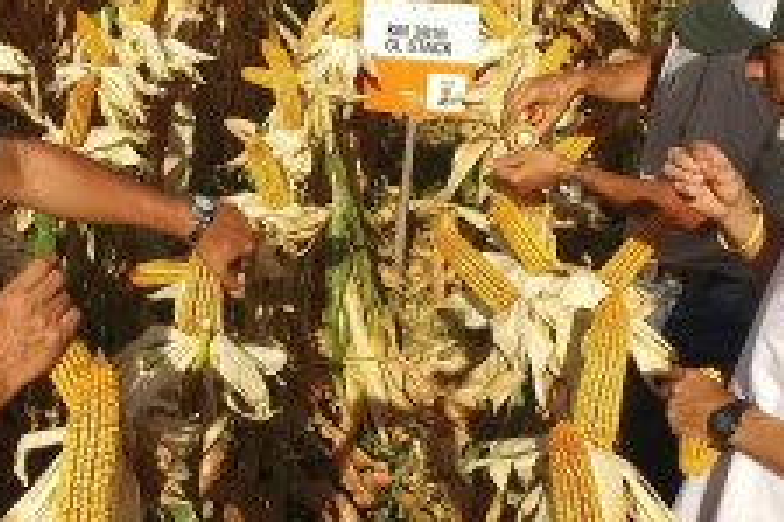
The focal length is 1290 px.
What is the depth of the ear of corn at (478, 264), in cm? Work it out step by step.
Endpoints: (434, 221), (510, 310)
True span ≈ 25.9 cm
Span in the image = √((510 − 434)² + (310 − 221)²) = 117 px
Distance = focal length × true span ÷ span in the image = 1290 × 25.9 ÷ 117 = 285.6 cm
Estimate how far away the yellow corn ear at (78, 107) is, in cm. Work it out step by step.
Endpoints: (88, 76), (74, 148)
True span ≈ 21.8 cm
Span in the image = √((88 − 74)² + (148 − 76)²) = 73 px
Distance = focal length × true span ÷ span in the image = 1290 × 21.8 ÷ 73 = 385.2 cm
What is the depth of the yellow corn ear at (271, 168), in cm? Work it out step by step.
Endpoints: (250, 137), (281, 209)
True span ≈ 20.3 cm
Span in the image = √((281 − 250)² + (209 − 137)²) = 78 px
Distance = focal length × true span ÷ span in the image = 1290 × 20.3 ÷ 78 = 335.7 cm
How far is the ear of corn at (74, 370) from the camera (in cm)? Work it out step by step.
Endpoints: (87, 346), (57, 395)
True span ≈ 9.2 cm
Span in the image = √((87 − 57)² + (395 − 346)²) = 57 px
Distance = focal length × true span ÷ span in the image = 1290 × 9.2 ÷ 57 = 208.2 cm
